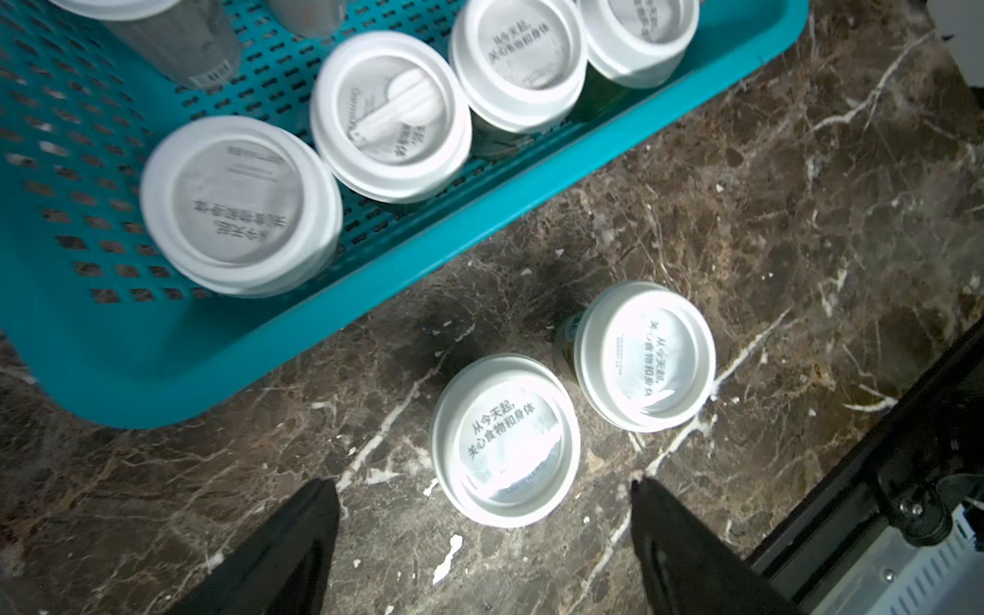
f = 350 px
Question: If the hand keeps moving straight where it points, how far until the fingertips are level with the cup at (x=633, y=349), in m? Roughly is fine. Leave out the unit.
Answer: 0.09

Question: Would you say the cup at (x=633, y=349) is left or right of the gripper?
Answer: right

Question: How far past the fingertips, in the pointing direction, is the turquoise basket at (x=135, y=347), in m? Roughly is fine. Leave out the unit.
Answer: 0.04

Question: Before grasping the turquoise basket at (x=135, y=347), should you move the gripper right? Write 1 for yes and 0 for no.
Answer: 0

